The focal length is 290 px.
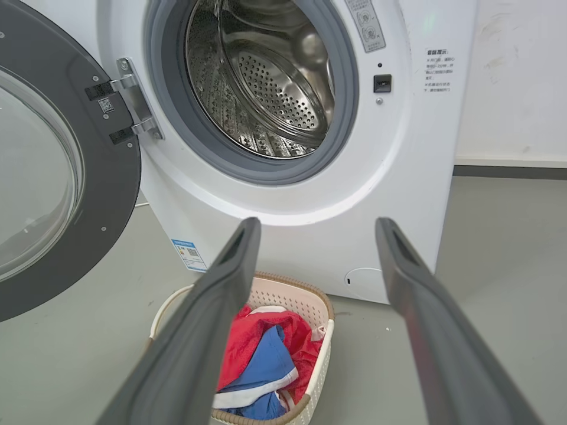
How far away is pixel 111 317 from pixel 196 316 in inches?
33.68

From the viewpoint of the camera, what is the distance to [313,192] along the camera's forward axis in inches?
20.03

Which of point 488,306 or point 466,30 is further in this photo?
point 488,306

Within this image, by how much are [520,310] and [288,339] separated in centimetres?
49.2

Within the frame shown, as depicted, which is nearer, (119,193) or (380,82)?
(380,82)

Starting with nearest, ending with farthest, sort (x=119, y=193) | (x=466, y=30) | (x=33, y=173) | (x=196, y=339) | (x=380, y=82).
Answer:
1. (x=196, y=339)
2. (x=466, y=30)
3. (x=380, y=82)
4. (x=33, y=173)
5. (x=119, y=193)

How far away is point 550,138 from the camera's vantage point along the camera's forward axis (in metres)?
0.786

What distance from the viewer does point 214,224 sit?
639 millimetres

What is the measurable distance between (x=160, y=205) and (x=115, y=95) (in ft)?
0.824

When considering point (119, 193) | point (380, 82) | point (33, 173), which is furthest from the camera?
point (119, 193)

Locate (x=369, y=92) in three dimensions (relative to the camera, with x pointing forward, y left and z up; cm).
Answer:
(37.2, -11.2, 15.7)

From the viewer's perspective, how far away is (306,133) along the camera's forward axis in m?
0.850

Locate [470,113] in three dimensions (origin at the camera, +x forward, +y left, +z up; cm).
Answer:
(82.7, -56.4, 30.3)

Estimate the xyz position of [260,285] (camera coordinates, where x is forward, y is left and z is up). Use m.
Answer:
(0.600, 0.048, -0.148)

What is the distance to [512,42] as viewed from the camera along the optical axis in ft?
2.272

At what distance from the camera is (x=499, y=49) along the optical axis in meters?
0.715

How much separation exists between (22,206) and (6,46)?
0.213 metres

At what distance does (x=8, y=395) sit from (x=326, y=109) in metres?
0.995

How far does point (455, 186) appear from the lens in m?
0.919

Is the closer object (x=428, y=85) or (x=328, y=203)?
(x=428, y=85)

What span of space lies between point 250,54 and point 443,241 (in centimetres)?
71.6

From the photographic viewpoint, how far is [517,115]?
78.8 cm

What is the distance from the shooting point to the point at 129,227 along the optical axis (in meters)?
1.108
